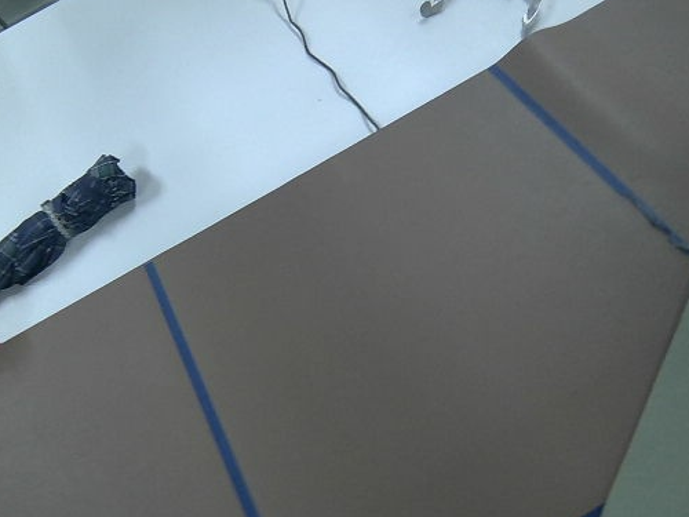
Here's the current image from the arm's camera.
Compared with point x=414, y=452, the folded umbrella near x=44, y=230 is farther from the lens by 0.317 meters.
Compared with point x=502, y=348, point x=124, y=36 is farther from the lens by 0.491 meters.
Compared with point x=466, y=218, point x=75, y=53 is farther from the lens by 0.424 meters.
